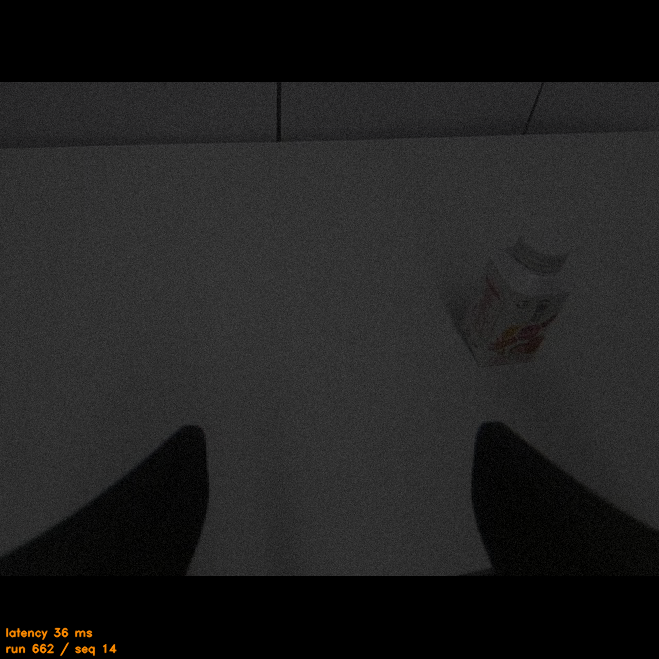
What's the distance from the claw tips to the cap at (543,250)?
315 mm

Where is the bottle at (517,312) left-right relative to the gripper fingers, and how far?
146 mm right

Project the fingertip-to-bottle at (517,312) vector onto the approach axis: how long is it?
279 mm

